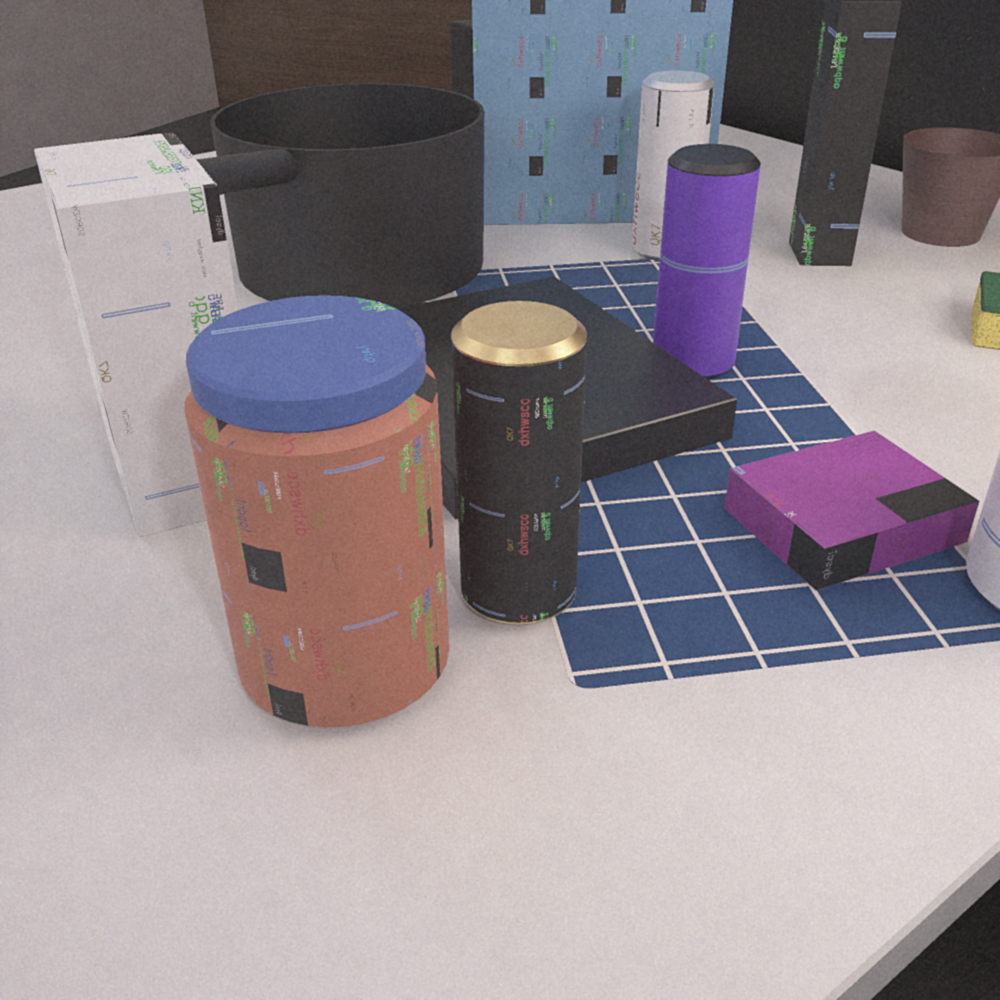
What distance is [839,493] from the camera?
1.625ft

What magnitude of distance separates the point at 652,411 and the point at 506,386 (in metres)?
0.194

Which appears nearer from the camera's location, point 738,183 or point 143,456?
point 143,456

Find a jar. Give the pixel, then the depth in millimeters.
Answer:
(323, 504), 342 millimeters

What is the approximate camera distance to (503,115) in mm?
846

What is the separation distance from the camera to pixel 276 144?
0.836m

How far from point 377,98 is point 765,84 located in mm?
530

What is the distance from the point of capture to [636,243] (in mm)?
825

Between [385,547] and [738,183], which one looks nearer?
[385,547]

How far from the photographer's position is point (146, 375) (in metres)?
0.474

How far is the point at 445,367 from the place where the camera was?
60.9 centimetres

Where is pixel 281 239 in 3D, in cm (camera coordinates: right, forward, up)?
(-15.3, 72.2, 18.2)

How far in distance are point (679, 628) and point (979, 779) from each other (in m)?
0.131

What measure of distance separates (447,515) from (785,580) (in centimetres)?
17.0

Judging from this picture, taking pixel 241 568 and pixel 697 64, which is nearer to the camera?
pixel 241 568

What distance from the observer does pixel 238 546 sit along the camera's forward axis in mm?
360

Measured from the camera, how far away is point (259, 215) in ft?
2.367

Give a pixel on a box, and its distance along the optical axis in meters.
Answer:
[842, 128], 0.752 meters

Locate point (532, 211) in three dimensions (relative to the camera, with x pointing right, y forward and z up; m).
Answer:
(0.028, 0.891, 0.249)
